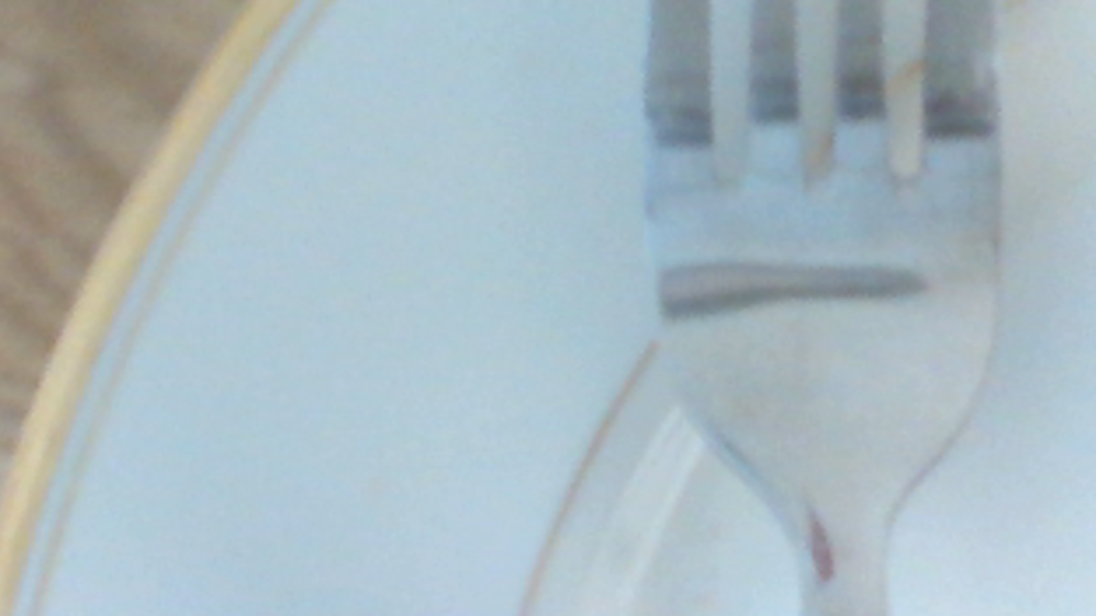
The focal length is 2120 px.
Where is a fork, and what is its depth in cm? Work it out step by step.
Position in the image: (789, 344)
Opposite edges: (686, 402), (970, 397)
Apparent span = √((970 - 686)² + (402 - 397)²) = 284 px
Physical span ≈ 2.0 cm
Depth = focal length · physical span / apparent span = 2120 · 2.0 / 284 = 14.9 cm
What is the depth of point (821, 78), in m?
0.157
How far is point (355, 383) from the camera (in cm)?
16.9
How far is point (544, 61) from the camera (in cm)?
16.8
